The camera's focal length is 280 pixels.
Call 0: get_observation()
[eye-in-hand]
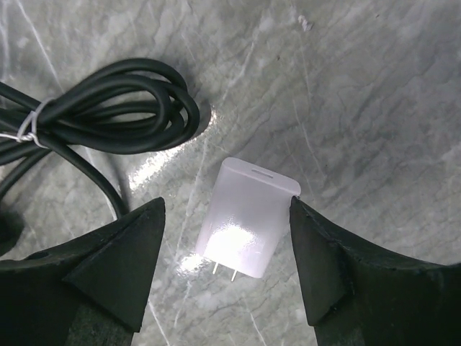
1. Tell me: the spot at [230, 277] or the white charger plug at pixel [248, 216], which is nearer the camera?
the white charger plug at pixel [248, 216]
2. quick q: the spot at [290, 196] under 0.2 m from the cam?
yes
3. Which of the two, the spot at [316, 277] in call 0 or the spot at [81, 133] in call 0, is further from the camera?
the spot at [81, 133] in call 0
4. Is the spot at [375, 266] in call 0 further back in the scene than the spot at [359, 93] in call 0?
no
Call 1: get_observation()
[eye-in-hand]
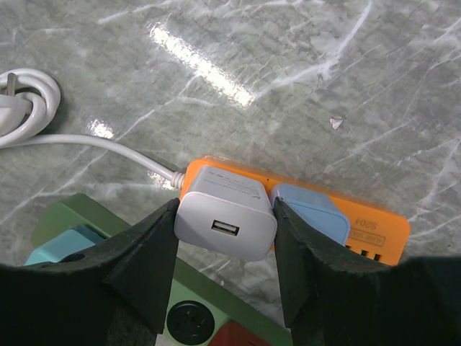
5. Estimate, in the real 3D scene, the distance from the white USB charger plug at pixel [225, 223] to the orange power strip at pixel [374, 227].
0.118 m
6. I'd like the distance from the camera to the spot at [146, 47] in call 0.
0.168 m
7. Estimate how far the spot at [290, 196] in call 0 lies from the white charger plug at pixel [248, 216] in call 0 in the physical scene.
0.025 m
